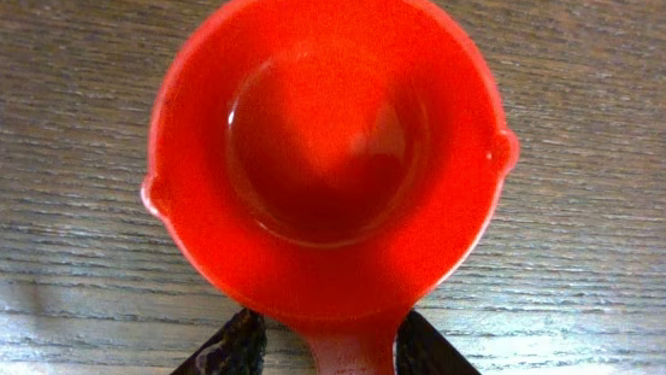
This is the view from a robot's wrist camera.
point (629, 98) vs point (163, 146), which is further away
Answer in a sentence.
Given point (629, 98) and point (163, 146), the farther one from the lens is point (629, 98).
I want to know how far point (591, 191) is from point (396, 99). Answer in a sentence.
The actual distance between point (591, 191) and point (396, 99) is close to 5.9 cm.
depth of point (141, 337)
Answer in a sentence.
The depth at point (141, 337) is 9.7 cm.
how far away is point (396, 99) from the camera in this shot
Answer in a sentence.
From the look of it, point (396, 99) is 8.7 cm from the camera.
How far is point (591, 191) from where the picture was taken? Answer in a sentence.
In camera coordinates, point (591, 191) has a depth of 10.1 cm.
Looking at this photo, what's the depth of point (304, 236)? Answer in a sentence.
Looking through the camera, point (304, 236) is about 9.2 cm away.
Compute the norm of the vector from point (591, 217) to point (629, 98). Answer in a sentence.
distance from point (591, 217) to point (629, 98) is roughly 3.2 cm
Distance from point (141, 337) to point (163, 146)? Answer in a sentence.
The direct distance between point (163, 146) and point (141, 337) works out to 5.8 cm.
